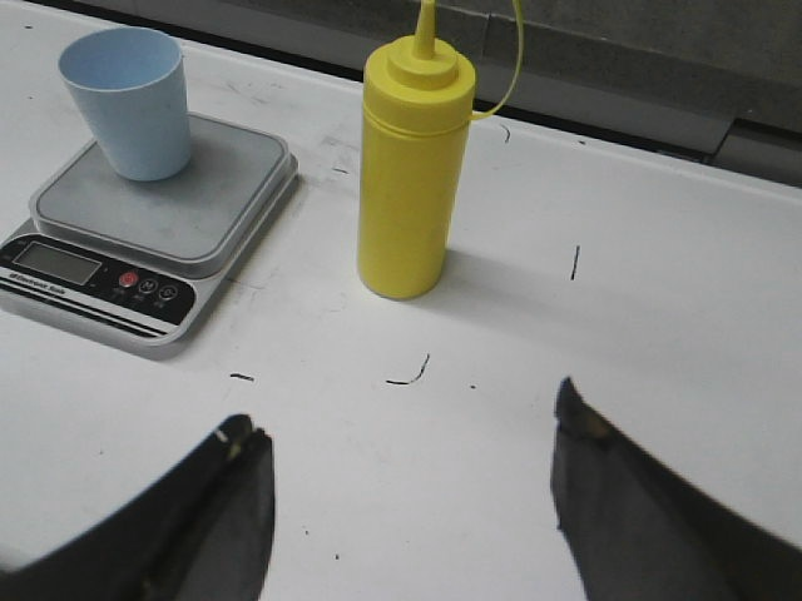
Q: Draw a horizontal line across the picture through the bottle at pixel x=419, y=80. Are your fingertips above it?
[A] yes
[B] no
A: B
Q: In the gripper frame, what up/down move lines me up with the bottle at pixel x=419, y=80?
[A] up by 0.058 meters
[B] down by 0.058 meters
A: A
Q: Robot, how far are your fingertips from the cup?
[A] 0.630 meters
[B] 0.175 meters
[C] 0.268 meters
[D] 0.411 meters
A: D
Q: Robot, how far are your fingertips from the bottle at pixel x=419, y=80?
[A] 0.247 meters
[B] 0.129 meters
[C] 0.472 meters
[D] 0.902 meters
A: A
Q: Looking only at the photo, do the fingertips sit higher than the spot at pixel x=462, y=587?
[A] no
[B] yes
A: B
